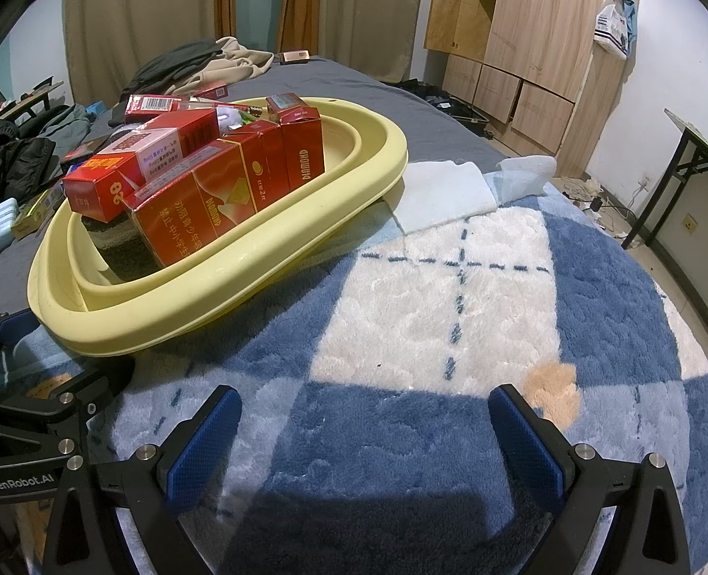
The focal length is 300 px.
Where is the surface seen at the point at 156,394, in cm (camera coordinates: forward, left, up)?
(9.7, 8.0, -4.2)

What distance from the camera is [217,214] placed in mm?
146

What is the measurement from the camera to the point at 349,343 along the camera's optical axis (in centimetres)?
11.2

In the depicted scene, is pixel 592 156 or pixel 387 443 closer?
pixel 387 443

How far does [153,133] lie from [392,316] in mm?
154

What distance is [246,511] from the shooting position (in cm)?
7.1

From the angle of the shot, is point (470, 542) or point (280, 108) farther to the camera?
point (280, 108)

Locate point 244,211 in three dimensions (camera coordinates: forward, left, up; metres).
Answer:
(0.159, 0.062, 0.043)

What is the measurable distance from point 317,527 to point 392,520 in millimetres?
23

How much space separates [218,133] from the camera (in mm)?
140

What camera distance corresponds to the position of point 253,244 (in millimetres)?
115

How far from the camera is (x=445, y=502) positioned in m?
0.072

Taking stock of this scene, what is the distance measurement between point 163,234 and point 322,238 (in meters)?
0.081

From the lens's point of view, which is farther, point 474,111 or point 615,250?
point 474,111

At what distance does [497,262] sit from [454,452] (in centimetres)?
9.5

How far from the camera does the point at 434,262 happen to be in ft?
0.456

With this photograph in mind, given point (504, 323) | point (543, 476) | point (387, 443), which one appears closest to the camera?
point (543, 476)

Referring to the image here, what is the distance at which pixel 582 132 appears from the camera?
1064 millimetres

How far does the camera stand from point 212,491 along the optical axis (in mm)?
75

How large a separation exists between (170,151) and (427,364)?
0.157 m

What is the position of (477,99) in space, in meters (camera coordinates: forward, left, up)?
(1.453, -0.729, 1.144)

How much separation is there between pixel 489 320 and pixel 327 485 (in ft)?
0.293

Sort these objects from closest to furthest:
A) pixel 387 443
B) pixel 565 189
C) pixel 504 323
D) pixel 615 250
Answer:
pixel 387 443 < pixel 504 323 < pixel 615 250 < pixel 565 189
